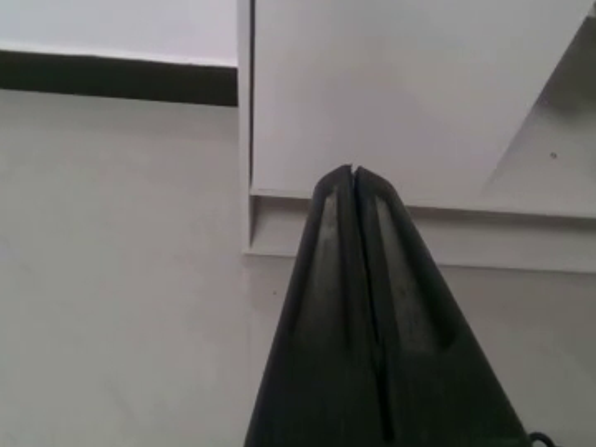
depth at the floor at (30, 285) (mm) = 532
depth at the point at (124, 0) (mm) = 565
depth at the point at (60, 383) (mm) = 487
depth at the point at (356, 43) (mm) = 344
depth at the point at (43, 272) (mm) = 540
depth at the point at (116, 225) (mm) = 576
